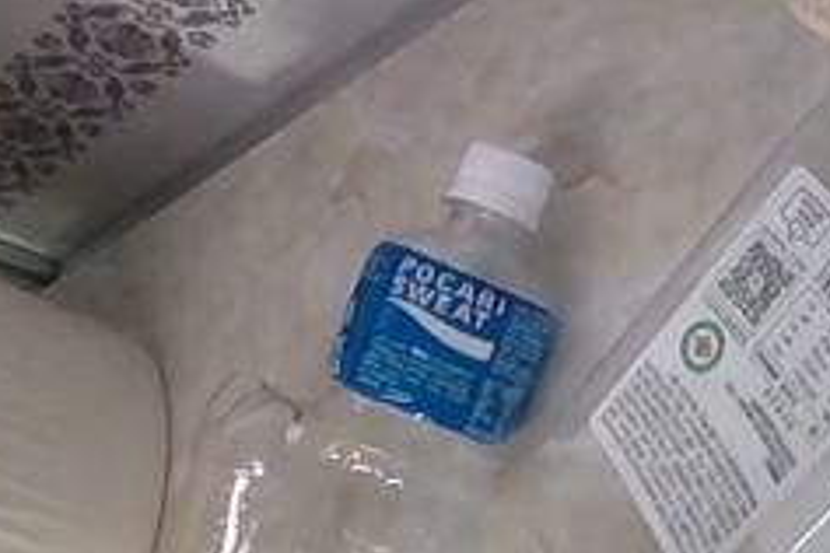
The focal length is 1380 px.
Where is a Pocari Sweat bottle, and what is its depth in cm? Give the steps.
Location: (446, 337)
Edges: (330, 358), (516, 431)
Apparent span = √((516 − 330)² + (431 − 358)²) = 200 px
Physical span ≈ 6.2 cm
Distance = focal length × physical span ÷ apparent span = 1380 × 6.2 ÷ 200 = 42.8 cm
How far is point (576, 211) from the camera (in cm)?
46.8
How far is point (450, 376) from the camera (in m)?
0.414
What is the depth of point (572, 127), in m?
0.487
